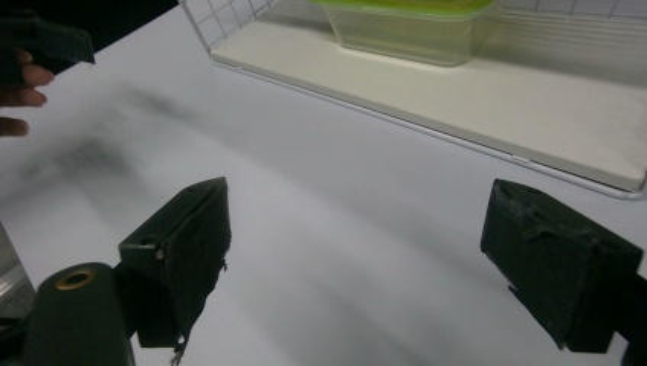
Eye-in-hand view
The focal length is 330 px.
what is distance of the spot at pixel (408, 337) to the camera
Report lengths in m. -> 0.159
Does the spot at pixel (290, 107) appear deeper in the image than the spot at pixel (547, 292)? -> yes
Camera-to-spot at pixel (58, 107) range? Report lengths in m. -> 0.408
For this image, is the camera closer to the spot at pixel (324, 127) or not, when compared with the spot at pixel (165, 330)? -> no
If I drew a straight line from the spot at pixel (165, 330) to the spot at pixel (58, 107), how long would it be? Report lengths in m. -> 0.466
